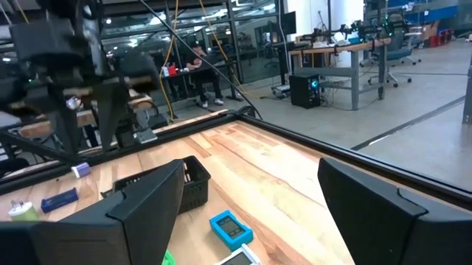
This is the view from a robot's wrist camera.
Please work out how wide the blue clock near (x=234, y=234) is. Answer: 34mm.
